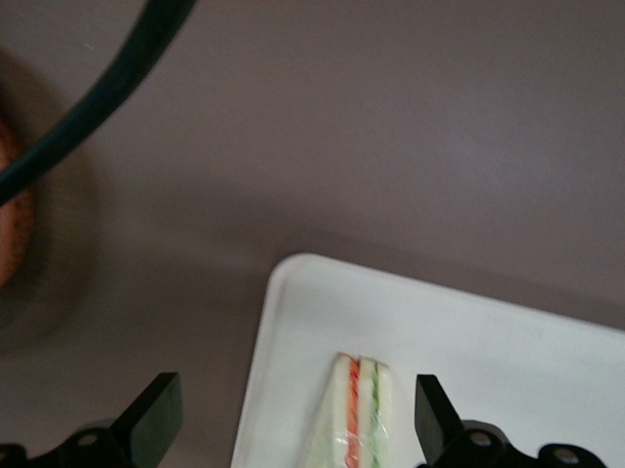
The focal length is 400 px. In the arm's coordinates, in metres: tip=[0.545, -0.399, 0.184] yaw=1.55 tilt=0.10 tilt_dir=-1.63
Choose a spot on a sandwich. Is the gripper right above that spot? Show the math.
Sandwich: pixel (353, 430)
Going straight down, the gripper lands at: (335, 279)
Error right in the image ~ 0.016 m
Error up in the image ~ -0.116 m
Image right, in the arm's axes = (cos(yaw), sin(yaw)) = (cos(1.55), sin(1.55)) = (0.021, 1.000)
Image up, in the arm's axes = (-sin(yaw), cos(yaw)) = (-1.000, 0.021)
Move = error right * image right + error up * image up = 0.016 * (0.021, 1.000) + (-0.116) * (-1.000, 0.021) = (0.116, 0.014) m
New position = tip + move = (0.545, -0.399) + (0.116, 0.014) = (0.661, -0.385) m
Length of the move = sqrt(0.116**2 + 0.014**2) = 0.117 m
Lined up (within 0.02 m)? 0.117 >= 0.02, so no
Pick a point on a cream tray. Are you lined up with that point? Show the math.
Cream tray: pixel (512, 349)
Going straight down, the gripper lands at: (335, 279)
Error right in the image ~ 0.150 m
Error up in the image ~ -0.061 m
Image right, in the arm's axes = (cos(yaw), sin(yaw)) = (cos(1.55), sin(1.55)) = (0.021, 1.000)
Image up, in the arm's axes = (-sin(yaw), cos(yaw)) = (-1.000, 0.021)
Move = error right * image right + error up * image up = 0.150 * (0.021, 1.000) + (-0.061) * (-1.000, 0.021) = (0.064, 0.149) m
New position = tip + move = (0.545, -0.399) + (0.064, 0.149) = (0.609, -0.250) m
Length of the move = sqrt(0.064**2 + 0.149**2) = 0.162 m
Lined up (within 0.02 m)? 0.162 >= 0.02, so no
